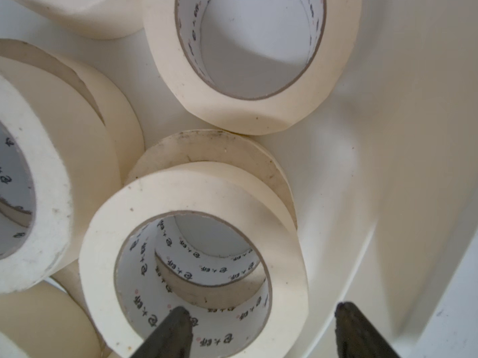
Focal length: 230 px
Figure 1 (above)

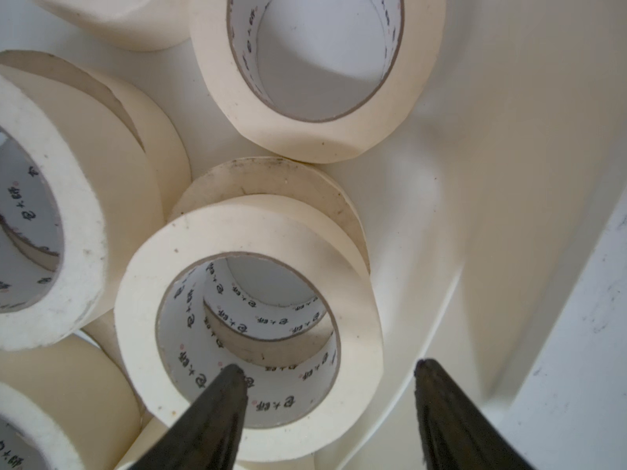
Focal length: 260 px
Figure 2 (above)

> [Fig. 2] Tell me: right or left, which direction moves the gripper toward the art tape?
left
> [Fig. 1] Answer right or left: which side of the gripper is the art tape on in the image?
left
